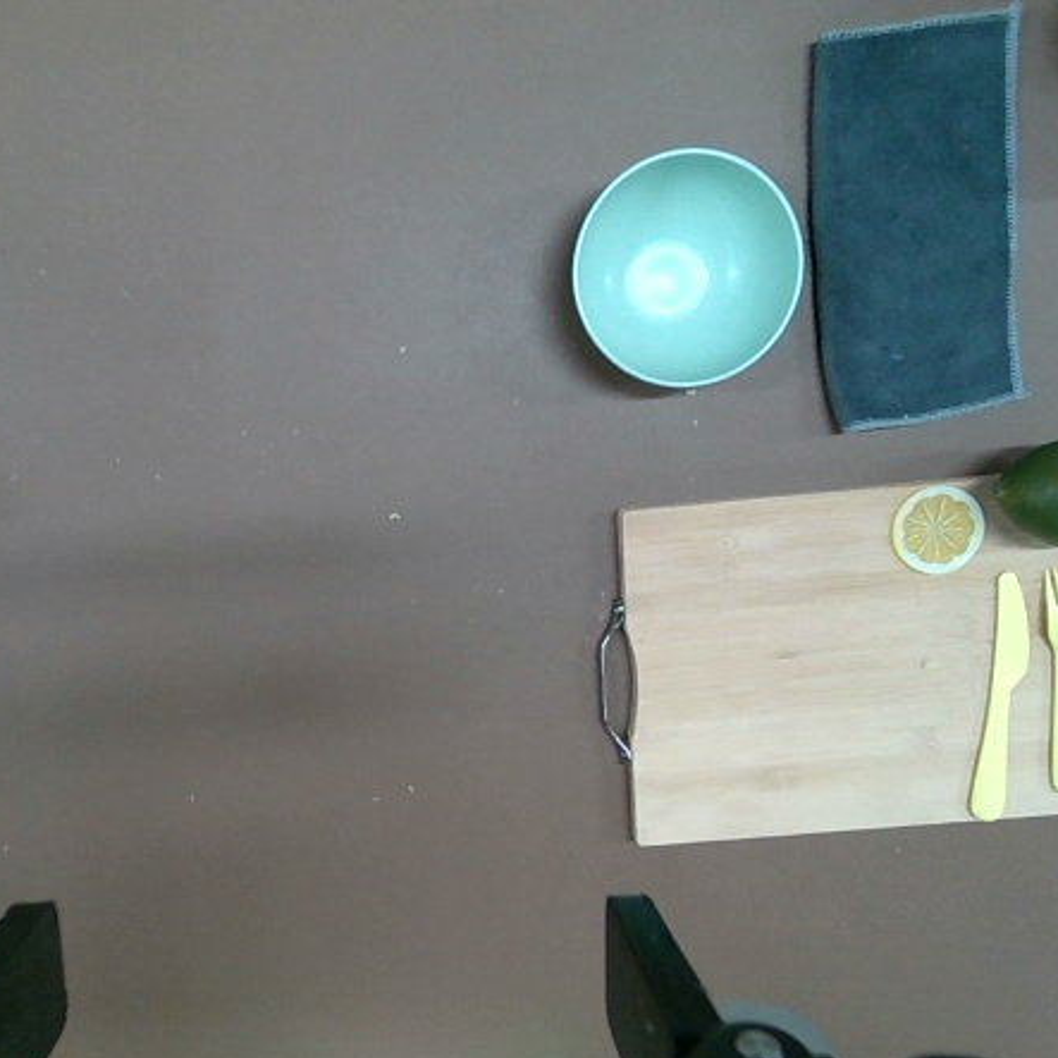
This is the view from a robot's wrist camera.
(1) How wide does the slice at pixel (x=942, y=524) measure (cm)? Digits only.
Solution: 5.8
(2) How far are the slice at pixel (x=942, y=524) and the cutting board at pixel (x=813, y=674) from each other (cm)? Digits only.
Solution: 12.7
